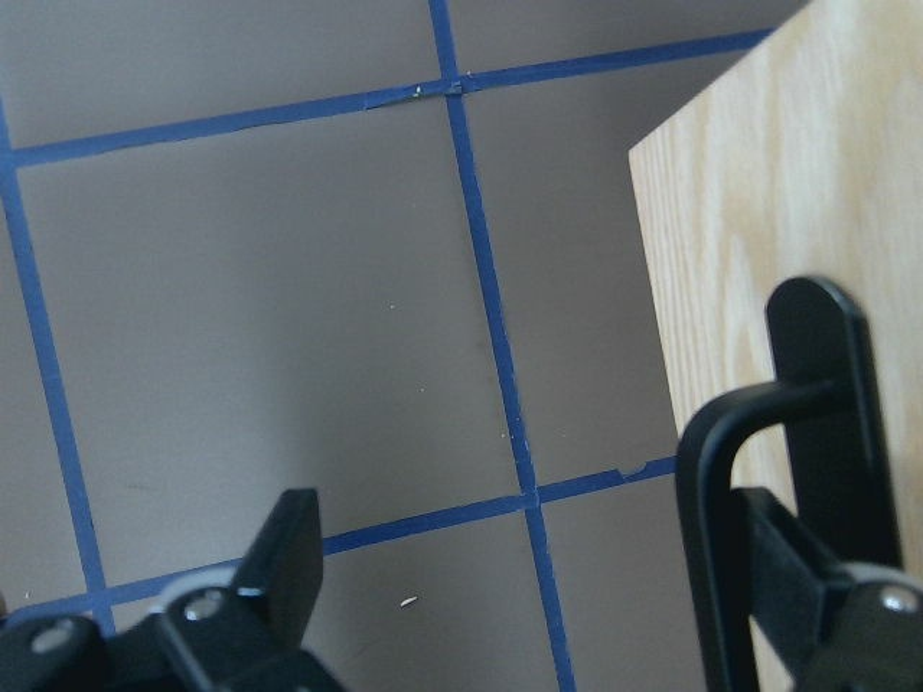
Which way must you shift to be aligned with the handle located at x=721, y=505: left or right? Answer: right
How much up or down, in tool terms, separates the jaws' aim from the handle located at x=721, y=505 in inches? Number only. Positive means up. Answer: 0.3
